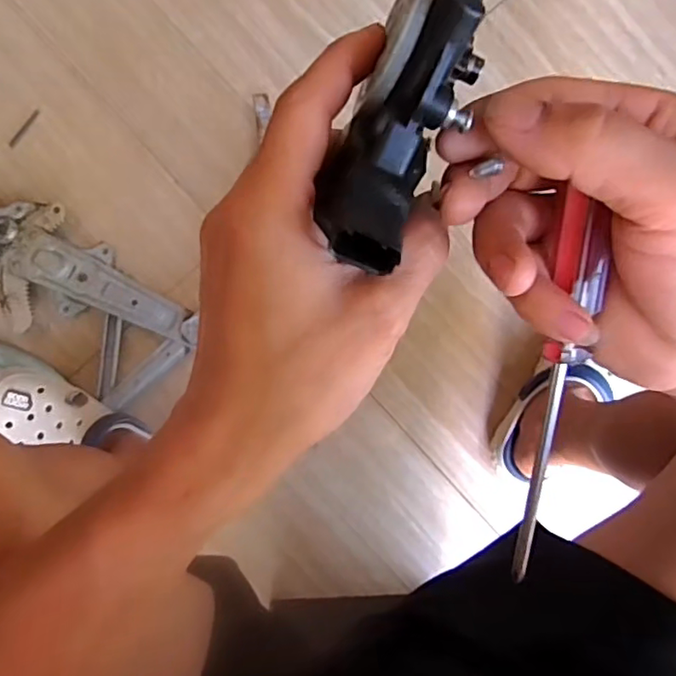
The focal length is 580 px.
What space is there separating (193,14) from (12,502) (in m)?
0.70

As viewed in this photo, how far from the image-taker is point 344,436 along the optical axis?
73.4cm

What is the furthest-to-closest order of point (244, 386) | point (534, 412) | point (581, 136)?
point (534, 412)
point (244, 386)
point (581, 136)

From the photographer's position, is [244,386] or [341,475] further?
[341,475]

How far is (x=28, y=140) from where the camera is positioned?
0.74 metres

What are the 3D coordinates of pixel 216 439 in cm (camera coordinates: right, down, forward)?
(-4.1, 3.5, 19.7)

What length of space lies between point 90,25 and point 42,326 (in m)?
0.40

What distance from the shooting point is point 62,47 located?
2.471 feet

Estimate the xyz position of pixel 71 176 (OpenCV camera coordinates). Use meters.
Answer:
(-0.342, -0.207, 0.745)

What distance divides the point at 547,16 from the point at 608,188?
746 millimetres

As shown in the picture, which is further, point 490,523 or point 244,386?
point 490,523

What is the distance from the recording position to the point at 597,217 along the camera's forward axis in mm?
196

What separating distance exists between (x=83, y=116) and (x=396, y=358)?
515 millimetres

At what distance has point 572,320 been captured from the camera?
0.20 metres

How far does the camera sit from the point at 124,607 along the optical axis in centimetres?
22.0

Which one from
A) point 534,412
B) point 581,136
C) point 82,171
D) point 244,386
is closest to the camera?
point 581,136

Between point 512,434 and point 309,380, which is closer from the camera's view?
point 309,380

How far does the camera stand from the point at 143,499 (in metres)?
0.20

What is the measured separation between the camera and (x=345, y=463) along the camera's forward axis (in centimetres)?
73.3

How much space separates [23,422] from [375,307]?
0.57 m

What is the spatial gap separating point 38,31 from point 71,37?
0.04 metres

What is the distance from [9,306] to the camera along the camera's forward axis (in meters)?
0.70

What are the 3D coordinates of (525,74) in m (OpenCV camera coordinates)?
(0.245, -0.344, 0.759)
